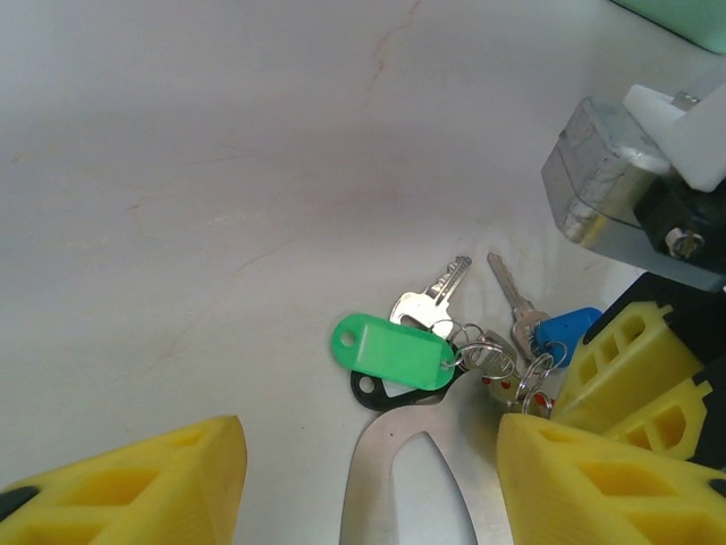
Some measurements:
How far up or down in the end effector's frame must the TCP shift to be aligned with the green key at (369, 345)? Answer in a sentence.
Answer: The TCP, moving up or down in gripper coordinates to center on the green key at (369, 345), needs to go 1.0 in down.
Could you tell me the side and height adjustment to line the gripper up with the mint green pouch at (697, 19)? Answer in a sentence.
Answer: I'd say 9.8 in to the right and 3.9 in up.
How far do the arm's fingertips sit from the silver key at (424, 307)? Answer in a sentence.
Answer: The fingertips are 3.9 in from the silver key at (424, 307).
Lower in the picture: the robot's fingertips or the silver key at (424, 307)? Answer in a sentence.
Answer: In the picture, the robot's fingertips appear lower than the silver key at (424, 307).
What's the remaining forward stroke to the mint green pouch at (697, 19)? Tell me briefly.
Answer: About 12.5 in along the axis.
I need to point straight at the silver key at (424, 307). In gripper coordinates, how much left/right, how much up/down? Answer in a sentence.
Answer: In the tool frame, pointing the fingers straight at the silver key at (424, 307) calls for a shift of 0.9 in to the right and 0.9 in down.
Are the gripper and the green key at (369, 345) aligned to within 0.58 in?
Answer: no
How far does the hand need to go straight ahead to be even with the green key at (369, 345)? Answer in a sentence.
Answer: That'd be 2.8 in.
